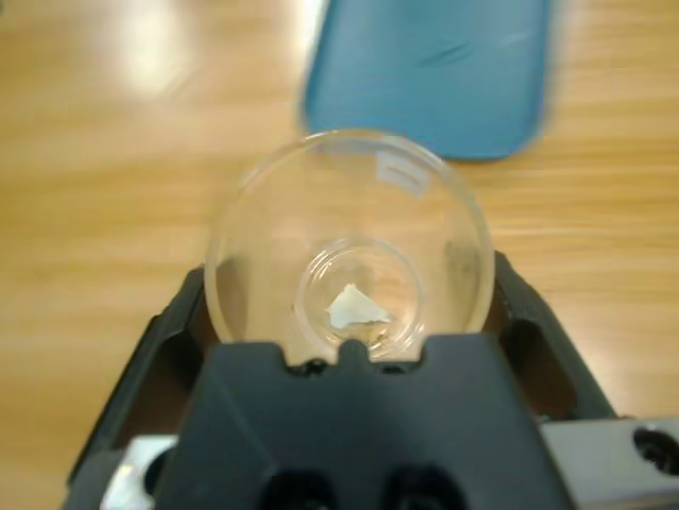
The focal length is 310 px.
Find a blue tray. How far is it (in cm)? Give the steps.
Location: (441, 73)
Edge pixels: (308, 79), (543, 79)
Size in the image = 543 - 308 = 235 px
Real size ≈ 16.6 cm
Distance from the camera = focal length · real size / size in the image = 310 · 16.6 / 235 = 21.9 cm
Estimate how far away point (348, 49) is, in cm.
24.0
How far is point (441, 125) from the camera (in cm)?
22.1
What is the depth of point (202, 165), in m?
0.248
